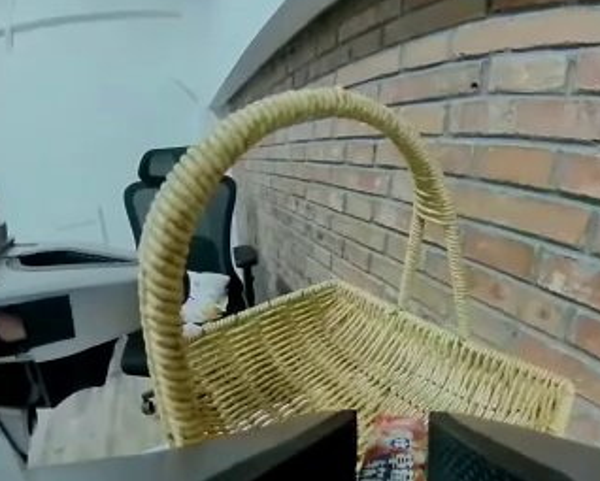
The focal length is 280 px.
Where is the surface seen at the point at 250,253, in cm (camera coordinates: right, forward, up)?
(-18.9, 111.8, -4.8)

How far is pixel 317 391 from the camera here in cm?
17.7

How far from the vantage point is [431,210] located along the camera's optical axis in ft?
0.437

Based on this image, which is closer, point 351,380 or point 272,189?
point 351,380

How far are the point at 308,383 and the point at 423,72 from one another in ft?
1.573

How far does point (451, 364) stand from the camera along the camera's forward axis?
146mm

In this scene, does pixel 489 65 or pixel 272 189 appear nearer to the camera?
pixel 489 65

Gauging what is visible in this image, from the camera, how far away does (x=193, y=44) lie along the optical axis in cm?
196.1

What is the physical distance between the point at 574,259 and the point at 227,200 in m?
1.338

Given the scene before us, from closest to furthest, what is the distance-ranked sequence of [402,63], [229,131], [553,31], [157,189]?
[229,131], [553,31], [402,63], [157,189]

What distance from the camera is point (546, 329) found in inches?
9.99

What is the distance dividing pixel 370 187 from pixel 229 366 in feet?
1.584

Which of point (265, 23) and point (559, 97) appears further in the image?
point (265, 23)

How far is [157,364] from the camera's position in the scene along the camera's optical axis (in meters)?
0.072

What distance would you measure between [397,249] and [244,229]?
1.467 meters

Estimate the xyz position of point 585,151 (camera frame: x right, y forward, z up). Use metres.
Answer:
(0.289, 0.200, 0.108)

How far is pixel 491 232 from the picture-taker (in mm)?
326

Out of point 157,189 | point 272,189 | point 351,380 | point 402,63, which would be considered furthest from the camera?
point 157,189

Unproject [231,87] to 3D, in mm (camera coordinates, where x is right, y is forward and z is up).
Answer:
(-385, 1483, 788)

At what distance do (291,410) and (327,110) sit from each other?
17.0 cm

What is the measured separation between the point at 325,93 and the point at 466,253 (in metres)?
0.369

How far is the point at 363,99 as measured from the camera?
9.4 cm

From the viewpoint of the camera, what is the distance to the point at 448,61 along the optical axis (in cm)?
36.2
